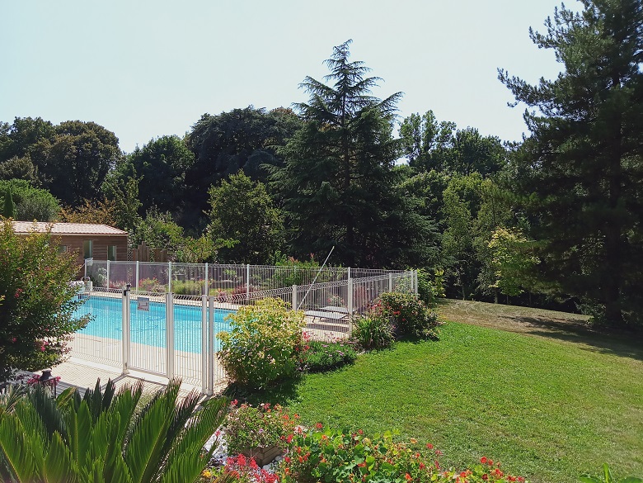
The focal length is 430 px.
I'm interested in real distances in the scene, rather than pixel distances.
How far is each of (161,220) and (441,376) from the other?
25.2 m

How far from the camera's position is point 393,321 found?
10047mm

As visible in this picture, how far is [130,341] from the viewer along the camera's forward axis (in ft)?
24.8

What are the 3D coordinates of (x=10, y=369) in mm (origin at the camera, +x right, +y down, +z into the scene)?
(-4054, 1665, 5660)

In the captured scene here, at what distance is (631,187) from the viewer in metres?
14.8

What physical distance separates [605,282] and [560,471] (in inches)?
497

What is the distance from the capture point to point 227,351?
21.6 ft

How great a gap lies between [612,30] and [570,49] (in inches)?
56.4

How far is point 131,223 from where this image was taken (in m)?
28.0

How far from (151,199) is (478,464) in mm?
37804

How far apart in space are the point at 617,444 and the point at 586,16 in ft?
53.5

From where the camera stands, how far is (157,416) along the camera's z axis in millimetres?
2637

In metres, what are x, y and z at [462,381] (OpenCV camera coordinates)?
(2.27, 2.24, 6.98)

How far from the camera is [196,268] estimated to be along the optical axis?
53.7 ft

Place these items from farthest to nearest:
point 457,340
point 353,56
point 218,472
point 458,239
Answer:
point 458,239 > point 353,56 > point 457,340 > point 218,472

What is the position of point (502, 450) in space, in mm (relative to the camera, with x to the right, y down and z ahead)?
(1952, 2250, 4688)

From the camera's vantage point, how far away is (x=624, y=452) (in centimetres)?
480

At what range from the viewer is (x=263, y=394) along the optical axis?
6.38 metres

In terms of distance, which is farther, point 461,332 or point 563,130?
point 563,130

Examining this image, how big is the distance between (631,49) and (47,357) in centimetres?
1817

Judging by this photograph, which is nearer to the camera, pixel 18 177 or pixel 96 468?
pixel 96 468

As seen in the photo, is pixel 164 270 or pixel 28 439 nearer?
pixel 28 439

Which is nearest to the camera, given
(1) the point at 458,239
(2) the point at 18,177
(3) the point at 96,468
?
(3) the point at 96,468
